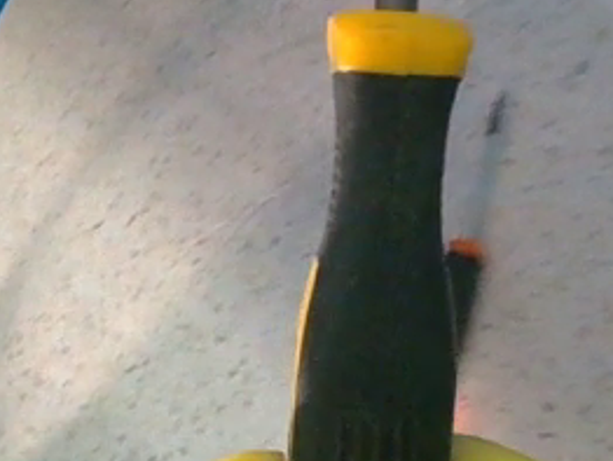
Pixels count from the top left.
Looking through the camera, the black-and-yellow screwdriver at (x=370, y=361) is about 7.9 centimetres away.
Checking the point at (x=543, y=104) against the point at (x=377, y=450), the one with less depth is the point at (x=377, y=450).
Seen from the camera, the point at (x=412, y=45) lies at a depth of 7.7 centimetres.
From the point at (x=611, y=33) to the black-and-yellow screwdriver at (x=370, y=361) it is 22.3 centimetres.
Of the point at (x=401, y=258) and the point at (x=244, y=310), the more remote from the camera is the point at (x=244, y=310).
